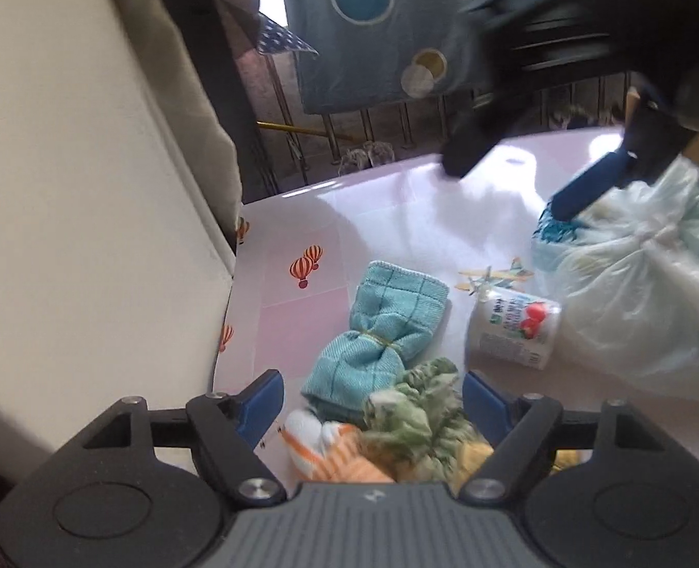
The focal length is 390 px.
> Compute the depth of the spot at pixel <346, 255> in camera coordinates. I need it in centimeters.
43.1cm
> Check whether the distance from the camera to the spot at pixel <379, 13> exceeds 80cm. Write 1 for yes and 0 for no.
1
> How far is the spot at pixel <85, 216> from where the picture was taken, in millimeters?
222mm
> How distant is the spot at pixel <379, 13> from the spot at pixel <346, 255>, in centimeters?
112.5cm
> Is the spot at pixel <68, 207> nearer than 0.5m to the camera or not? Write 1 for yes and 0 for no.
1
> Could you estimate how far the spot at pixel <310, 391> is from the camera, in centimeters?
26.6cm
